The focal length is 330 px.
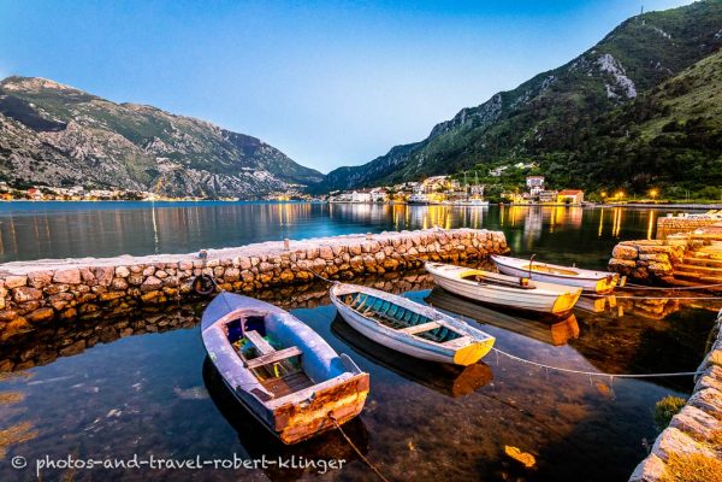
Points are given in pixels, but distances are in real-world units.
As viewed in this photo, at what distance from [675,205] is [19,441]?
9868 centimetres

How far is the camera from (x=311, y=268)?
19.1 m

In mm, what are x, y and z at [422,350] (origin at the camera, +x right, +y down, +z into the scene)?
(1677, 2948, 8859)

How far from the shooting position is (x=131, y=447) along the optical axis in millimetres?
6406

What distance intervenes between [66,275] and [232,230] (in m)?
38.3

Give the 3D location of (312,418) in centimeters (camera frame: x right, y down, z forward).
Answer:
(-87, 318, 586)

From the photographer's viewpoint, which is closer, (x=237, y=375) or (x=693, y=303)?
(x=237, y=375)

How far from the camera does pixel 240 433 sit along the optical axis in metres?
6.82

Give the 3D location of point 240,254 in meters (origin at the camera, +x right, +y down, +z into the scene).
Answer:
(-6.66, 0.76, 18.02)

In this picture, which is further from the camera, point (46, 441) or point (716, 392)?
point (46, 441)

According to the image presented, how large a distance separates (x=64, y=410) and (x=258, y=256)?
10.9 metres

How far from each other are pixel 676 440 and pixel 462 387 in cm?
469

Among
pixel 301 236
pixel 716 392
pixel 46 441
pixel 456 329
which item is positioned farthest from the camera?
pixel 301 236

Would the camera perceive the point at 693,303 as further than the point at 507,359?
Yes

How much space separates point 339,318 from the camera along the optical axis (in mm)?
13398

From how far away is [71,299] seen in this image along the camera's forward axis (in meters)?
13.6

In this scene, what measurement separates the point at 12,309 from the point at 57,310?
125 cm

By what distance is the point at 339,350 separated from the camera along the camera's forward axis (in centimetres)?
1068

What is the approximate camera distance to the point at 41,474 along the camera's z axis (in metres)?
5.74

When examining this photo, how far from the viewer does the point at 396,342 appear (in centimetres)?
959

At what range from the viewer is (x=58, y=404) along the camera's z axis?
7.78 m

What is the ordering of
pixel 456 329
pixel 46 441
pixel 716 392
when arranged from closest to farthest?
1. pixel 716 392
2. pixel 46 441
3. pixel 456 329

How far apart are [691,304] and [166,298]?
2344 centimetres
